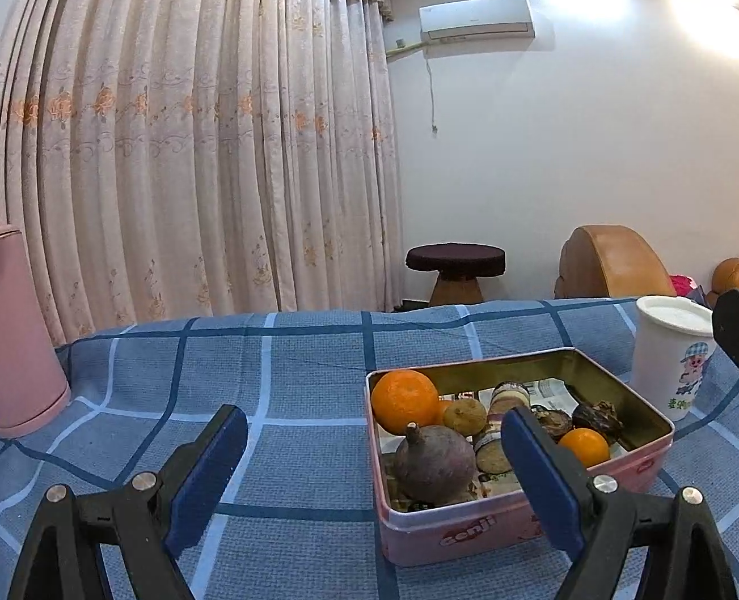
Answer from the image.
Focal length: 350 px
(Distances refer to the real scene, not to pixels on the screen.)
- how far between the spot at pixel (347,514) and the spot at pixel (408,200)
Answer in a sentence.
- The distance of the spot at pixel (347,514) from the spot at pixel (408,200) is about 101.1 in.
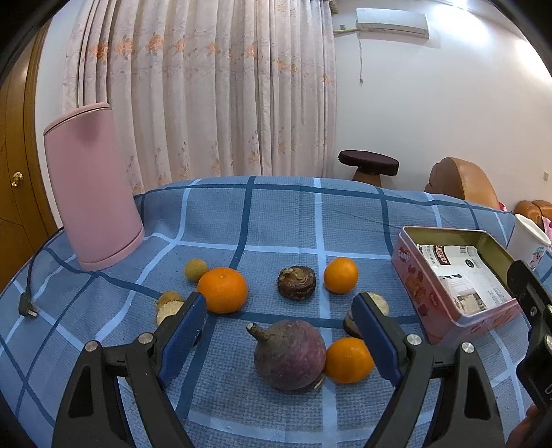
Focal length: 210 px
- how far between the spot at pixel (374,330) and the spot at pixel (346,202)
Answer in a sentence.
- The distance of the spot at pixel (374,330) from the spot at pixel (346,202) is about 9.6 in.
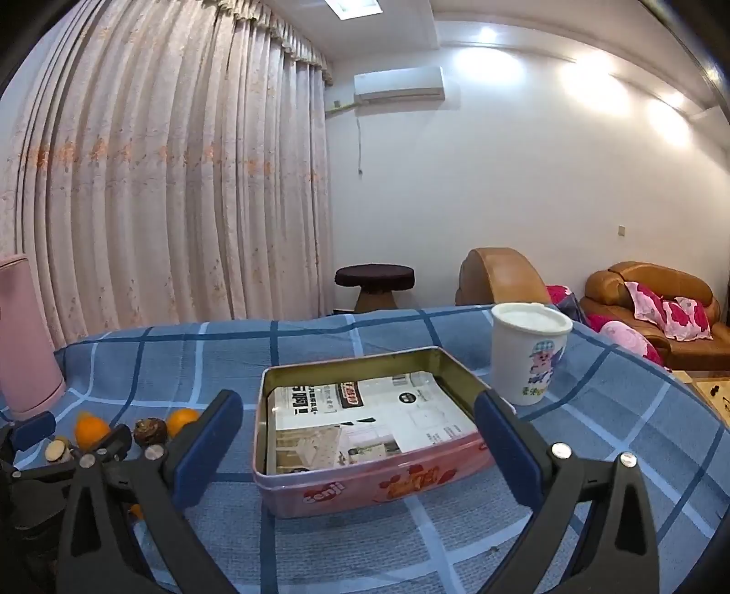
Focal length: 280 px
- how far between the spot at pixel (390,150) and the spot at pixel (172,220)
Answer in a sentence.
- The distance of the spot at pixel (390,150) from the spot at pixel (172,220) is about 75.8 in.
